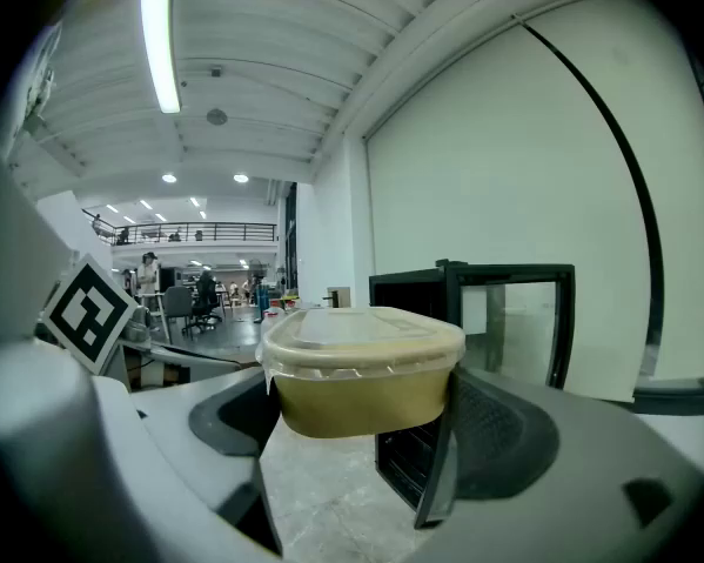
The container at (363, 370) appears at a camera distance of 0.06 metres.
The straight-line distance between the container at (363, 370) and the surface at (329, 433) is 0.04 metres.
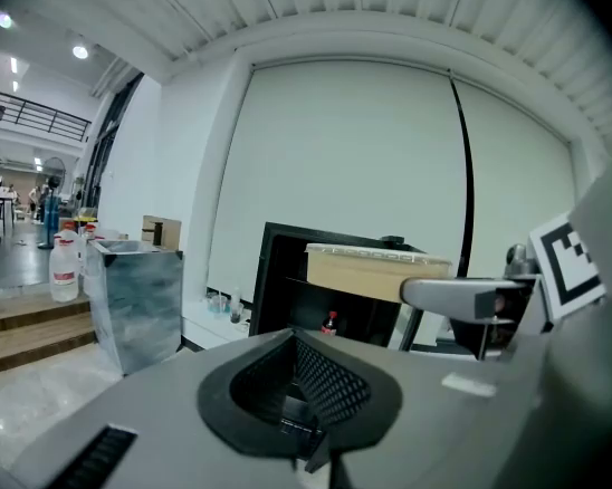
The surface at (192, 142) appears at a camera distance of 0.97 metres.
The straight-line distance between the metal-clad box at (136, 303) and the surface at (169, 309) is 0.26 metres.
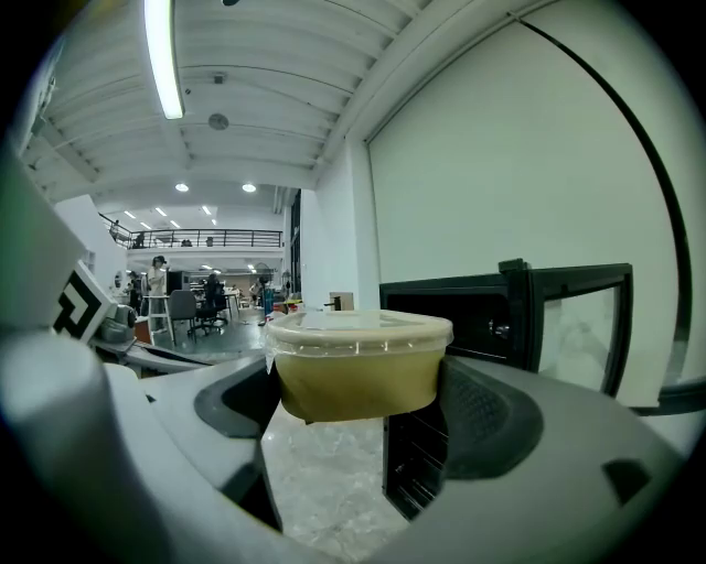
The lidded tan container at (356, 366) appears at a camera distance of 0.06 metres.
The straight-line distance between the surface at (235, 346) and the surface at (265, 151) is 2.68 metres.
